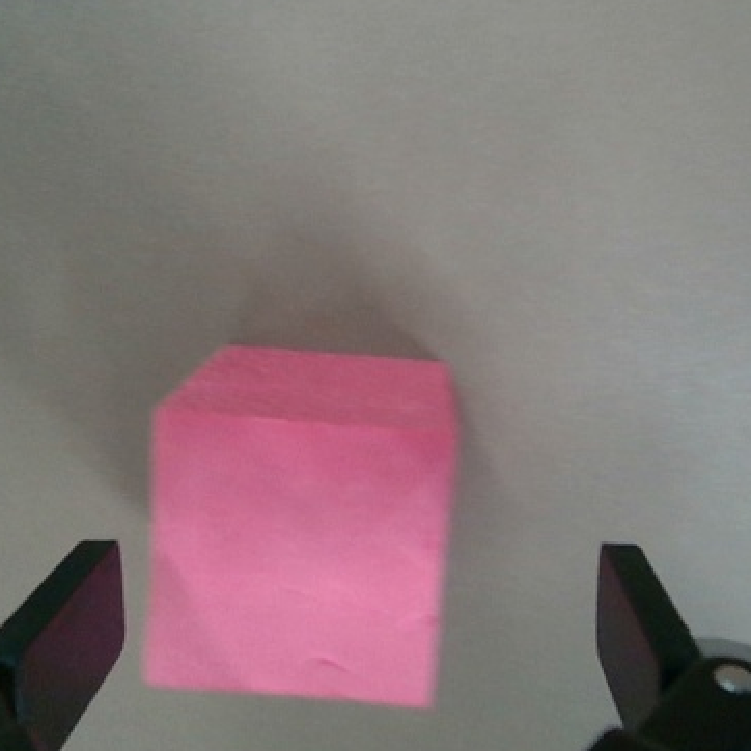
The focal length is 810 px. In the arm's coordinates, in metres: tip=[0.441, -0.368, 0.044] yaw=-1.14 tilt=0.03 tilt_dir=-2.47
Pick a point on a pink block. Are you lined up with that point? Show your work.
Pink block: at (306, 463)
Where the gripper would land: (360, 588)
Offset right in the image: about -0.009 m
Offset up in the image: about 0.027 m
Image right, in the arm's axes = (cos(yaw), sin(yaw)) = (cos(-1.14), sin(-1.14)) = (0.418, -0.909)
Image up, in the arm's axes = (-sin(yaw), cos(yaw)) = (0.909, 0.418)
Move = offset right * image right + offset up * image up = -0.009 * (0.418, -0.909) + 0.027 * (0.909, 0.418) = (0.021, 0.019) m
Goal = tip + move = (0.441, -0.368) + (0.021, 0.019) = (0.462, -0.349) m
Length of the move = sqrt(0.021^2 + 0.019^2) = 0.028 m
Lined up (within 0.02 m)? 0.028 >= 0.02, so no
